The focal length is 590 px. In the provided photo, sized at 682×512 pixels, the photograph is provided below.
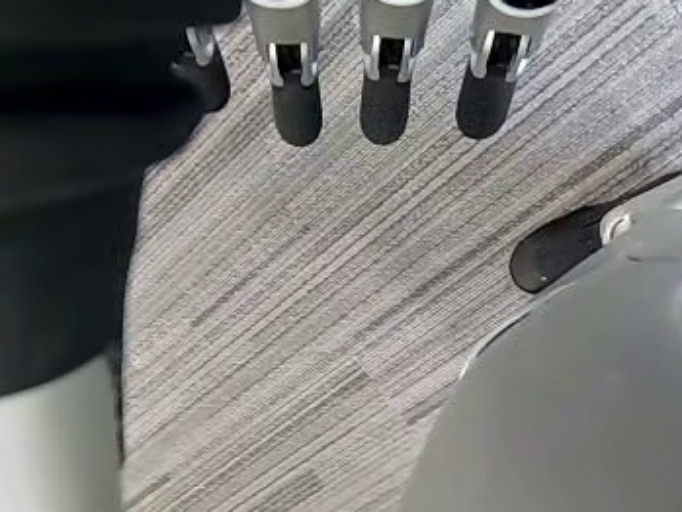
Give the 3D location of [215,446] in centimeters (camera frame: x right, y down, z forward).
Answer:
(-15.4, 23.5, 71.9)

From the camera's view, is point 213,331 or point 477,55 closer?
point 477,55

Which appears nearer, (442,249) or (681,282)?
(681,282)

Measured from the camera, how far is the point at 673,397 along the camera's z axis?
0.345 feet

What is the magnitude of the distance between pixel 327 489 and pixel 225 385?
0.17 metres

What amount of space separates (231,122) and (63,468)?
0.63 meters

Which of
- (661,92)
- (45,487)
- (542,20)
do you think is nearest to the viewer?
(45,487)

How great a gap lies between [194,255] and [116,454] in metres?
0.64

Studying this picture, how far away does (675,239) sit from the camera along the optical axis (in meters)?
0.22

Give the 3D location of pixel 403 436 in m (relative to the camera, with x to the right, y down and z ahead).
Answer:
(0.068, 0.195, 0.629)

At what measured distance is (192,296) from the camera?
2.320 ft

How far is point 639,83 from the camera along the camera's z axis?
527 mm

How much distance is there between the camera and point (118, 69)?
5.5cm

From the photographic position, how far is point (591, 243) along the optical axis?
0.52 metres

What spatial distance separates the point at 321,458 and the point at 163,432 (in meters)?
0.22

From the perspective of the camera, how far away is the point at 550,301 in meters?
0.18

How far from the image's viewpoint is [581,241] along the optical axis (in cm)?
52.3

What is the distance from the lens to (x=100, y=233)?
0.199 ft

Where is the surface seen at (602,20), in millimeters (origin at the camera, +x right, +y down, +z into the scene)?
(234, -210, 532)

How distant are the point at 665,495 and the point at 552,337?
0.06 metres

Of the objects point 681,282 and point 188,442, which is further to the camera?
point 188,442

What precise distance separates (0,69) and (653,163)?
0.58m

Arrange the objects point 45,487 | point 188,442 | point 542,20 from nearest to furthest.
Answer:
1. point 45,487
2. point 542,20
3. point 188,442
